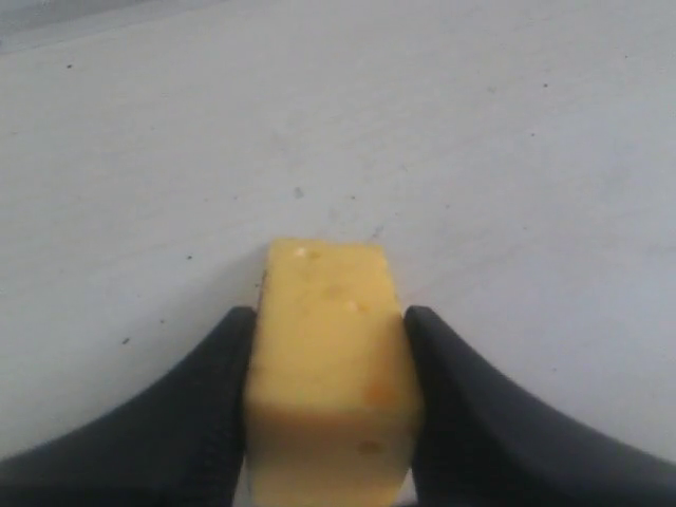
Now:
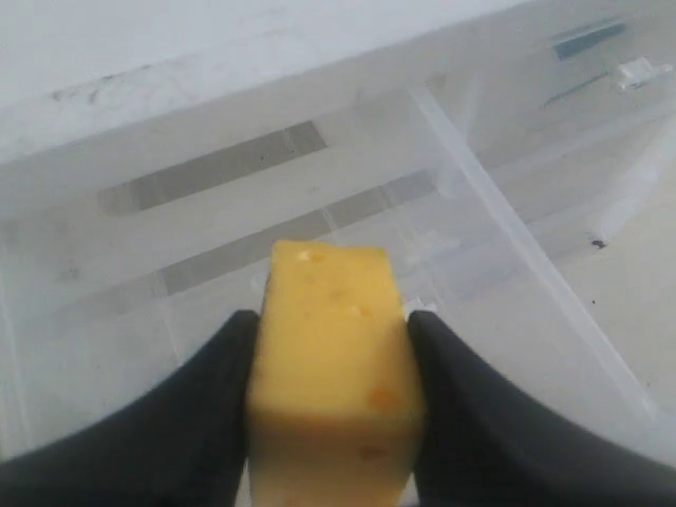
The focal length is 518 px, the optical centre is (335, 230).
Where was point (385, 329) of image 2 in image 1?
moved
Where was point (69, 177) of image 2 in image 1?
out of view
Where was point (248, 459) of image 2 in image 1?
on the gripper
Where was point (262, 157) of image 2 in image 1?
out of view
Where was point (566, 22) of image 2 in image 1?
out of view
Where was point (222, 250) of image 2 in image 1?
out of view
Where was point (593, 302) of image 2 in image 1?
out of view
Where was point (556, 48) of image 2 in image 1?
out of view
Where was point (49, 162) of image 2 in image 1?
out of view
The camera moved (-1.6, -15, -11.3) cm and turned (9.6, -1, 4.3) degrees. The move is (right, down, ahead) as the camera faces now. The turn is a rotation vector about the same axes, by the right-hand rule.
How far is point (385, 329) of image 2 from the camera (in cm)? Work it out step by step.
In image 1: it moved, so can't triangulate
Estimated depth: about 10.8 cm
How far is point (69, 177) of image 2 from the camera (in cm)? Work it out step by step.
In image 1: out of view, so can't triangulate
Estimated depth: about 13.0 cm
